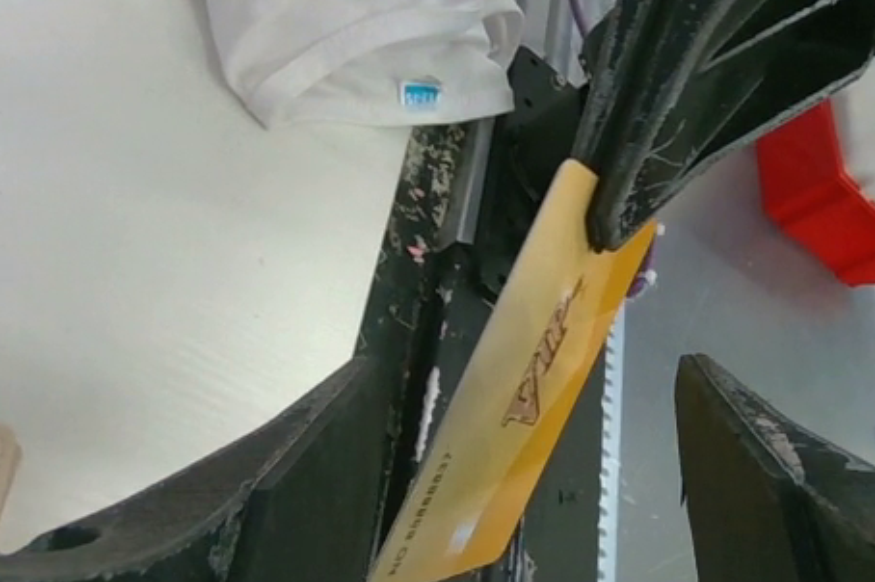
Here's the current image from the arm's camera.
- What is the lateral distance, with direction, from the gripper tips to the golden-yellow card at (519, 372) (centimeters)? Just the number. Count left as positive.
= +0.2
